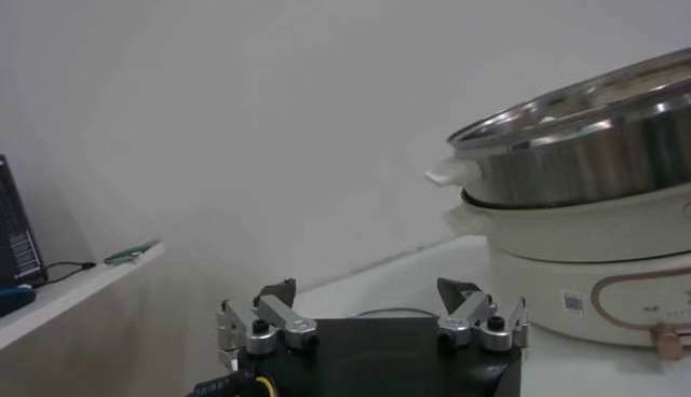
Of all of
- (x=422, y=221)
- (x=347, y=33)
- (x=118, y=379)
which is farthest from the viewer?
(x=118, y=379)

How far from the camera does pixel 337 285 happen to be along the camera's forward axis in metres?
0.706

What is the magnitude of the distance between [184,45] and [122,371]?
743 mm

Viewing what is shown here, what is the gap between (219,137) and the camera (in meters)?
0.706

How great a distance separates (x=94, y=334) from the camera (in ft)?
2.648

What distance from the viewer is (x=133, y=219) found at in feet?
2.461

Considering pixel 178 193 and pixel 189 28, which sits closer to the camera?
pixel 189 28

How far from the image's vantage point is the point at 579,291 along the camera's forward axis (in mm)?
317

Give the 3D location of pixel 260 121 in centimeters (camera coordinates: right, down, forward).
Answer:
(-17.3, -15.8, 69.5)

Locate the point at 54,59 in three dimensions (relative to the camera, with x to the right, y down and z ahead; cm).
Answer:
(-58.2, -28.1, 69.4)

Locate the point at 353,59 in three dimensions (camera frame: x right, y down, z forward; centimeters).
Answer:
(0.9, -26.5, 66.2)

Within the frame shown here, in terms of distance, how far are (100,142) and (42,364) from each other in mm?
556

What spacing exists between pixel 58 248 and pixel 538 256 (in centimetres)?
92.9

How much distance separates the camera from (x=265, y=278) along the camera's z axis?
76.2 cm

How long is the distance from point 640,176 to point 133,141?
80.6cm

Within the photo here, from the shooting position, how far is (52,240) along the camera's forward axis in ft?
2.523

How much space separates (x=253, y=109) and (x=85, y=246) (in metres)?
0.483

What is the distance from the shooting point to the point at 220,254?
2.477 ft

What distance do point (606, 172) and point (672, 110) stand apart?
0.179 ft

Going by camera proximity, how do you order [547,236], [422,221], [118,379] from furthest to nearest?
[118,379]
[422,221]
[547,236]

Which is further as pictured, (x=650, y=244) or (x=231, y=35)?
(x=231, y=35)

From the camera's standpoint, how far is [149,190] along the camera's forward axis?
73.6cm
